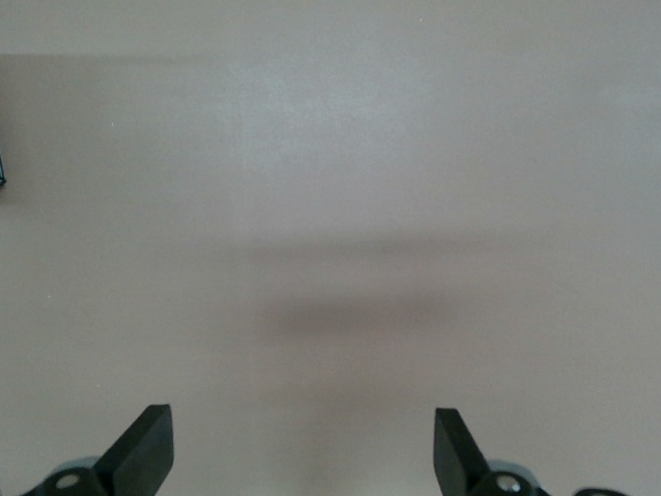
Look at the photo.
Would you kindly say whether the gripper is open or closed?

It's open.

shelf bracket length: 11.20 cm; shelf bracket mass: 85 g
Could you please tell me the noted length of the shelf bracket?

The shelf bracket's noted length is 11.20 cm.

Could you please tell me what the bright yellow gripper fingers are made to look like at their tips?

The gripper fingers are actually black, not bright yellow, and their tips look angular.

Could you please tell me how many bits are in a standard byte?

Eight bits

Compute the depth of the spot at pixel (613, 127) in camera coordinates. Round it. Reply in plain English.

Roughly 55 cm from the viewpoint.

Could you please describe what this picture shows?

It shows a plain, greyish-beige surface with soft shadows and reflections, with two dark gripper fingers at the bottom and a small bit of a dark object at the left edge.

Quick check: how far is the spot at pixel (647, 407) from the bare table located at (346, 208)? Round it. Reply in plain English.

I'd say 52 cm.

distance camera the bare table located at (346, 208)
Round it. Reply in plain English.

57 cm.

